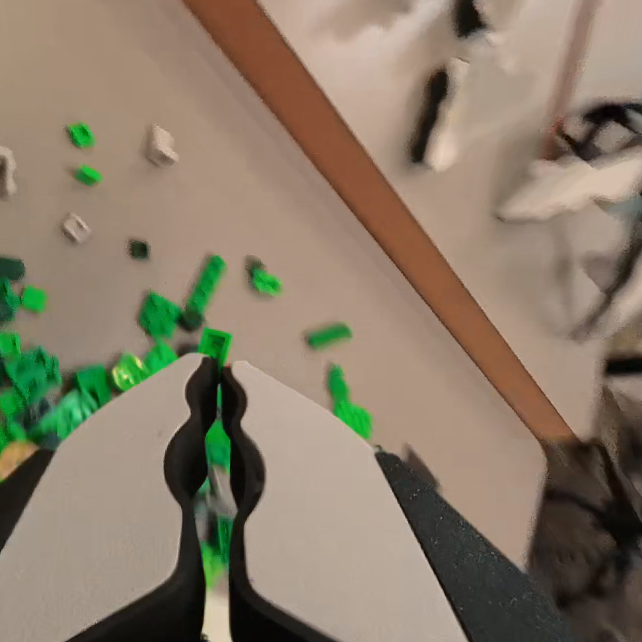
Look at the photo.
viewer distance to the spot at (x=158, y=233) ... 24 centimetres
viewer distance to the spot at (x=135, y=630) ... 6 centimetres
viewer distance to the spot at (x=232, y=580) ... 7 centimetres
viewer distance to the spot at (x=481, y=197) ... 40 centimetres
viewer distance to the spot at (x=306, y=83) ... 29 centimetres
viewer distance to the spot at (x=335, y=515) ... 8 centimetres
